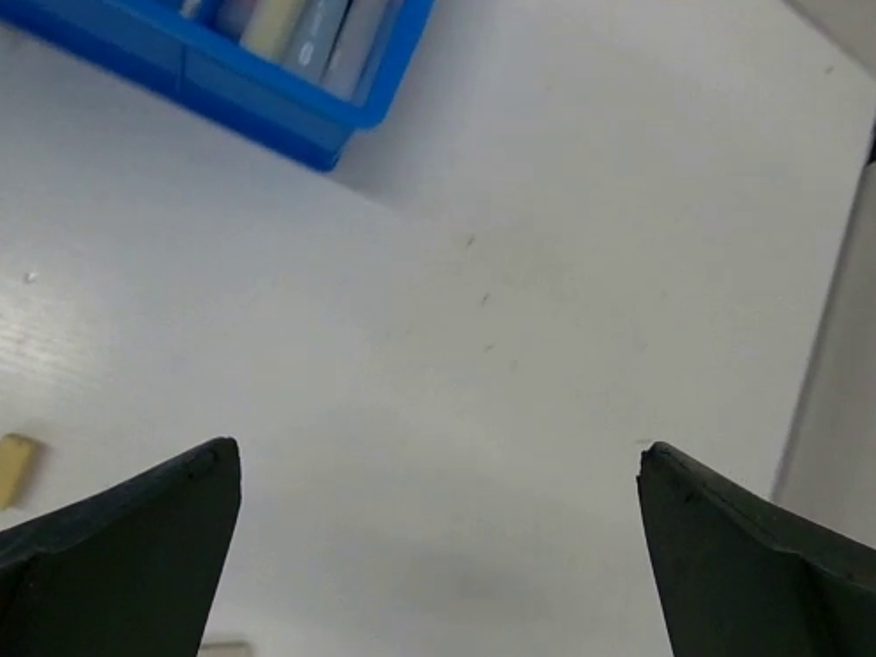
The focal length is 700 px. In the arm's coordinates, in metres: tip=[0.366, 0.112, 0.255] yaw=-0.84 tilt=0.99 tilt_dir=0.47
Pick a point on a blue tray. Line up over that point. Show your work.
Blue tray: pixel (117, 20)
Where the gripper would land: (293, 433)
Offset right in the image ≈ -0.088 m
Offset up in the image ≈ 0.181 m
Image right, in the arm's axes = (cos(yaw), sin(yaw)) = (cos(-0.84), sin(-0.84)) = (0.667, -0.745)
Image up, in the arm's axes = (-sin(yaw), cos(yaw)) = (0.745, 0.667)
Move = offset right · image right + offset up · image up = -0.088 · (0.667, -0.745) + 0.181 · (0.745, 0.667) = (0.076, 0.186) m
Target = tip + move = (0.366, 0.112) + (0.076, 0.186) = (0.442, 0.298) m
Distance to move = √(0.076² + 0.186²) = 0.201 m
Lined up before moving (within 0.02 m)? 0.201 ≥ 0.02, so no
